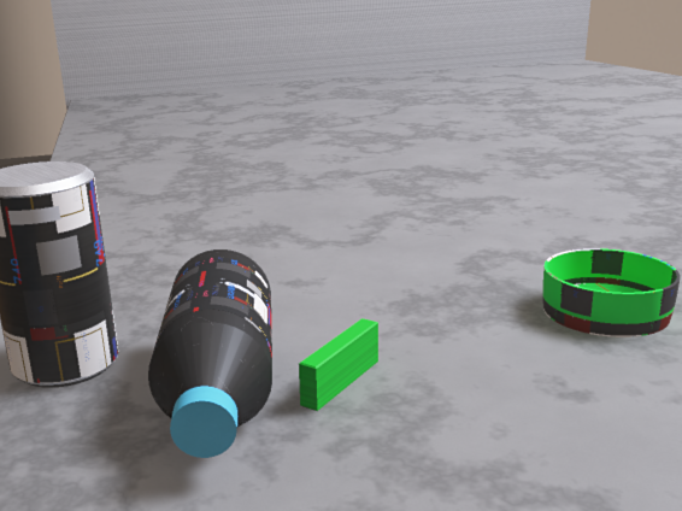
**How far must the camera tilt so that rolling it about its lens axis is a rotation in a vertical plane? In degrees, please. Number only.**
20

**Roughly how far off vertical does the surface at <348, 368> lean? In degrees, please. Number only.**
0

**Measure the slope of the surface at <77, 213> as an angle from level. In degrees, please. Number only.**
90

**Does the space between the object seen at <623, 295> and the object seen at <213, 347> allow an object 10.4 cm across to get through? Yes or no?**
yes

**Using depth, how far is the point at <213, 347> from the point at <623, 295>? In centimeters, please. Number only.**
26.0

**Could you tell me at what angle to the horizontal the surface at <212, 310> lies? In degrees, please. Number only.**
5

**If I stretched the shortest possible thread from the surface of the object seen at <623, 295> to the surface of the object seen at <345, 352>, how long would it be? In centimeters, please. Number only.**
12.7

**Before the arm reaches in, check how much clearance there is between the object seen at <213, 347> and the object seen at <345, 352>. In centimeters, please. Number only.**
1.4

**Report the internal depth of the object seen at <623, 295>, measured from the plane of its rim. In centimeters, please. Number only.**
2.5

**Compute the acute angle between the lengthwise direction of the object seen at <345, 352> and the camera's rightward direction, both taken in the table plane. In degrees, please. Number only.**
58

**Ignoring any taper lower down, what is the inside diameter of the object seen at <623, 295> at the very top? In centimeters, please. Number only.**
7.7

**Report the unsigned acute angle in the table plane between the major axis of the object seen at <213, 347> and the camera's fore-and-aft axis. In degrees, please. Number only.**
5

